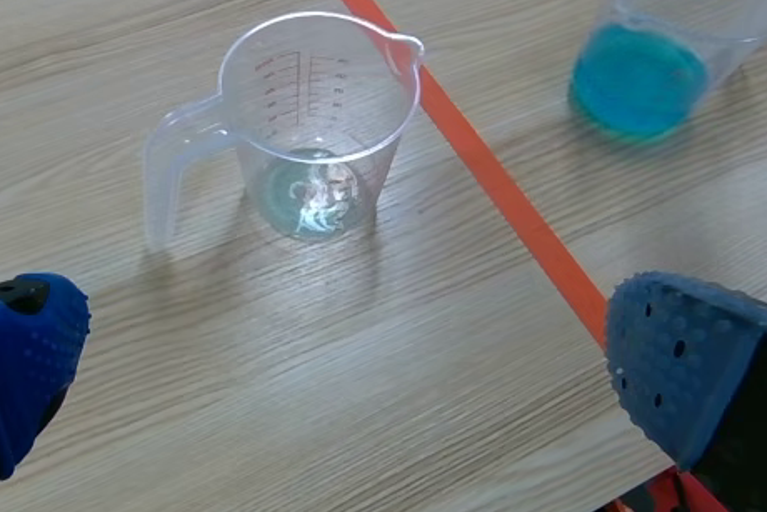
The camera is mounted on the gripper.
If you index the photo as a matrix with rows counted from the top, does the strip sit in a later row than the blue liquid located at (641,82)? Yes
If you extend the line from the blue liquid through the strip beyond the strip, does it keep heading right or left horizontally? Left
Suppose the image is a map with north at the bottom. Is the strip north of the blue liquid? Yes
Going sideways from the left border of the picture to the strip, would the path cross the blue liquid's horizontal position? No
